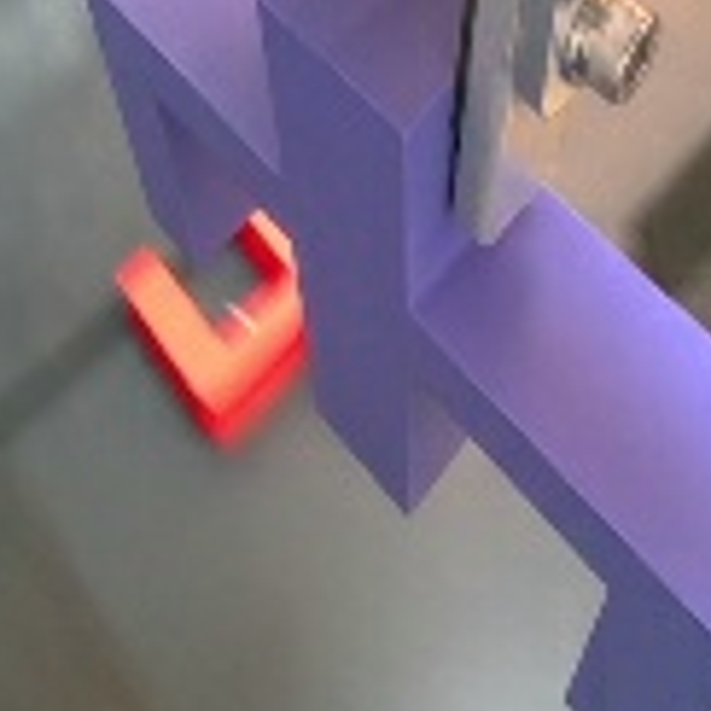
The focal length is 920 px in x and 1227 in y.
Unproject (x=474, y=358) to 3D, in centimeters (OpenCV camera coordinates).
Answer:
(2.1, 0.0, 16.2)

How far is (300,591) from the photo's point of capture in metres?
0.41

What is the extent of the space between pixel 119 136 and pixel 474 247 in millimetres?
318

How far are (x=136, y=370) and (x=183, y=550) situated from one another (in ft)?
0.25

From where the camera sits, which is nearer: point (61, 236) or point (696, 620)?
point (696, 620)

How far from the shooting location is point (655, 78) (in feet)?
1.71

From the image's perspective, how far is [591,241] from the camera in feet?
0.56

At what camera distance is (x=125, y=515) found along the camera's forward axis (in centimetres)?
42.0

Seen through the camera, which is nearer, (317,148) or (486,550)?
(317,148)

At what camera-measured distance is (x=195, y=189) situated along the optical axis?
24.6cm

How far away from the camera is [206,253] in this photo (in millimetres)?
267

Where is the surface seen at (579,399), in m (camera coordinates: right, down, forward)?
(0.039, 0.005, 0.158)

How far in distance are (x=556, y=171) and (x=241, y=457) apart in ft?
0.68

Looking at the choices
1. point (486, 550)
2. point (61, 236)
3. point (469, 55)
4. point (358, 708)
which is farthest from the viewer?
point (61, 236)

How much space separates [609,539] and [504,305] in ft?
0.12

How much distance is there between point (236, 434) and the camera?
0.43 meters

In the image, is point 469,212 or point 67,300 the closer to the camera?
point 469,212

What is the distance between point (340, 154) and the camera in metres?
0.15

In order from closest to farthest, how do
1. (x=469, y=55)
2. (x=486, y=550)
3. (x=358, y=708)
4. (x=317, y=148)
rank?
(x=469, y=55) < (x=317, y=148) < (x=358, y=708) < (x=486, y=550)

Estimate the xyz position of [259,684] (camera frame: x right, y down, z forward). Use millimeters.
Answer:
(-40, 103, 390)

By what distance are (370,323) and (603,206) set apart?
1.095 ft

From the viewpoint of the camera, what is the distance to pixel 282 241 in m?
0.44

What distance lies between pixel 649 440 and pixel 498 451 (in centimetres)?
2.7
